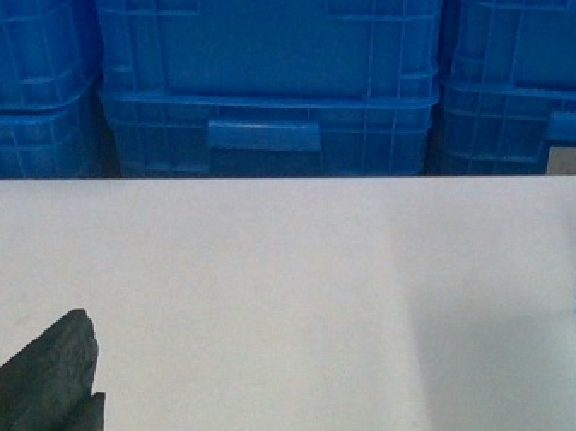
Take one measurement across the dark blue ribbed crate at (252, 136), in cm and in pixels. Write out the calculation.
Actual size: about 29.6 cm
Opposite edges: (114, 134), (427, 140)
Size in pixels = sqrt((427 - 114)^2 + (140 - 134)^2) = 313 px
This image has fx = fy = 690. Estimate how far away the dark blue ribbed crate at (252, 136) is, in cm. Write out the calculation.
Depth = focal length * actual size / size in pixels = 690 * 29.6 / 313 = 65.3 cm
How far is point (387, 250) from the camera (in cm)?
52.2
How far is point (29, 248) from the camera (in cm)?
52.3
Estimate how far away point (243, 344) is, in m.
0.439
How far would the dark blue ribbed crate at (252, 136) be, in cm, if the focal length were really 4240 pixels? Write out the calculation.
Depth = focal length * actual size / size in pixels = 4240 * 29.6 / 313 = 401.0 cm
